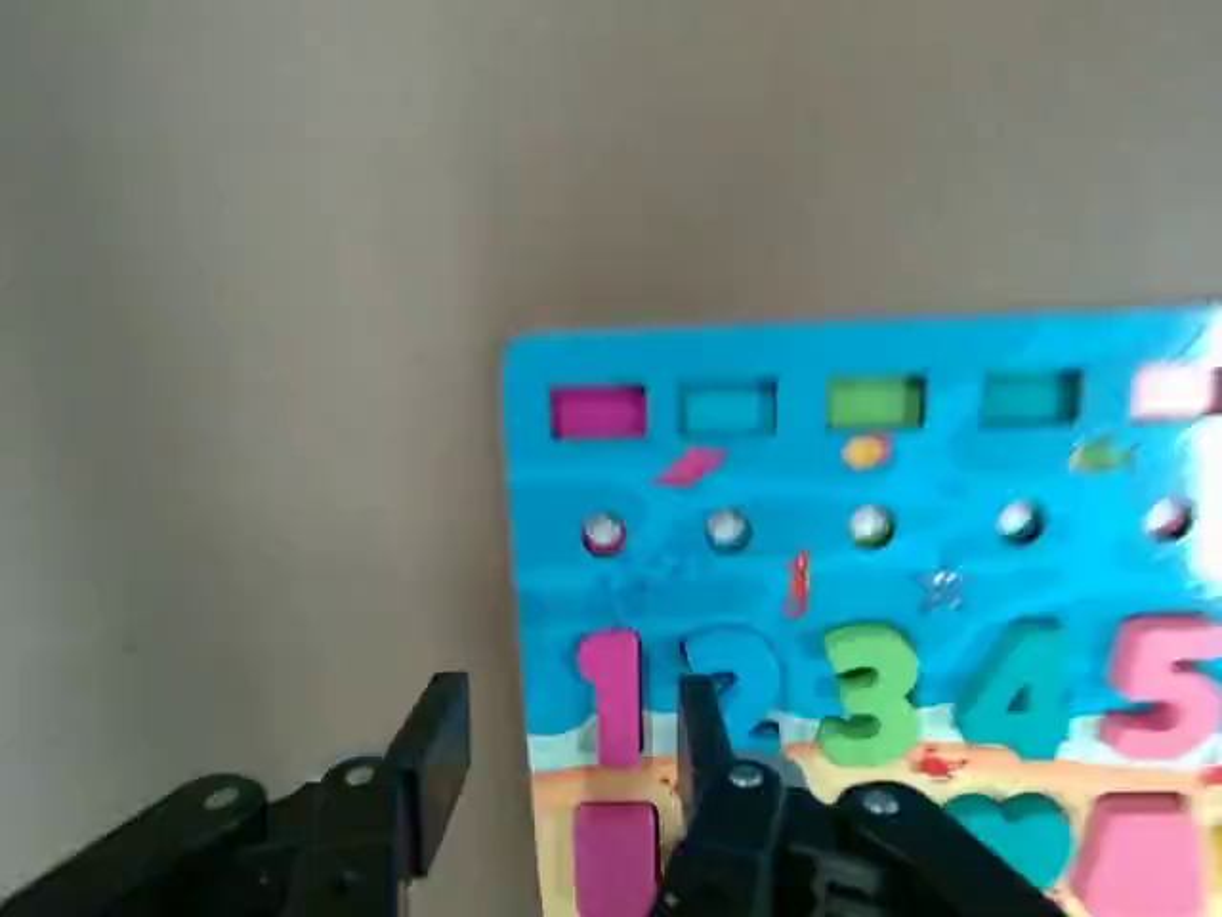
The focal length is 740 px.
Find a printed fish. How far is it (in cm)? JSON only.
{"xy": [1096, 453], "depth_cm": 17.5}
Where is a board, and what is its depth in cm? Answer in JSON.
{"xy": [927, 539], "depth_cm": 18.0}
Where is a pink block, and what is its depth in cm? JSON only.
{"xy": [613, 831], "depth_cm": 19.5}
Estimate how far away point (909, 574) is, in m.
0.18
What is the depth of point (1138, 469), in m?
0.18
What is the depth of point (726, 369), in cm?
17.6
